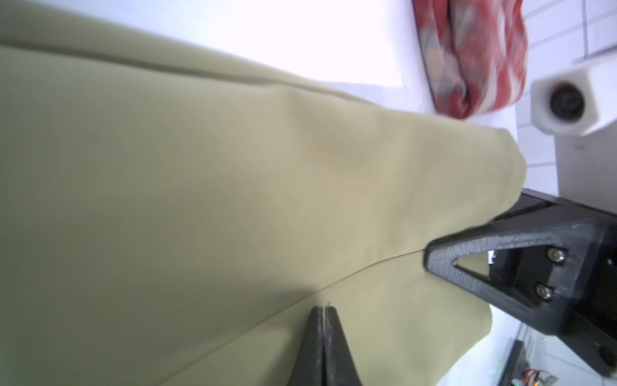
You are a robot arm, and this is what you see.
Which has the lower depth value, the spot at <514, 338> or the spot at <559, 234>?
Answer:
the spot at <559, 234>
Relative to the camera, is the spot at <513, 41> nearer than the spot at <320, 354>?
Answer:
no
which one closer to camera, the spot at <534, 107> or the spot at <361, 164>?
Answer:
the spot at <361, 164>
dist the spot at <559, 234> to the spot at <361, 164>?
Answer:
4.3 inches
